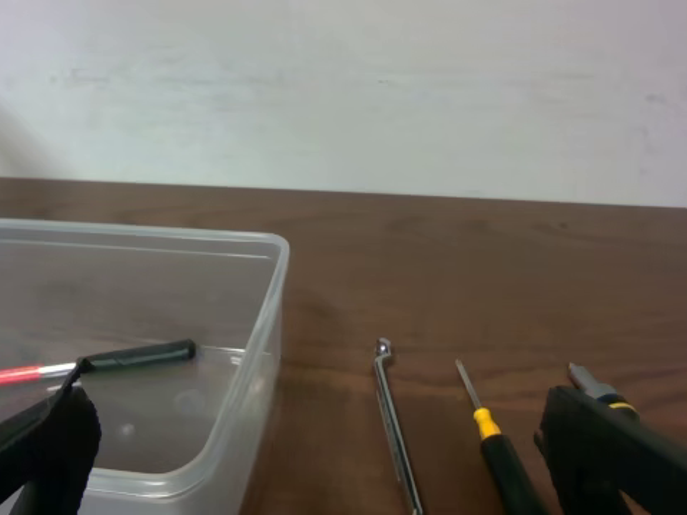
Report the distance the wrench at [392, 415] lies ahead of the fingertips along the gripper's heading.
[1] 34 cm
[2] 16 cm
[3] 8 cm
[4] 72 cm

2

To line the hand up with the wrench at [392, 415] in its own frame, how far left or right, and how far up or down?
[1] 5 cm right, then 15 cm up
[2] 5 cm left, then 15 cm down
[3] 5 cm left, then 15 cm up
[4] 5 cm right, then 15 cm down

4

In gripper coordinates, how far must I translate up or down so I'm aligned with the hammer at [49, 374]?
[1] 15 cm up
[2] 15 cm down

2

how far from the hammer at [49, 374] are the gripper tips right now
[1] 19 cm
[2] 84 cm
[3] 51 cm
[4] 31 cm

4

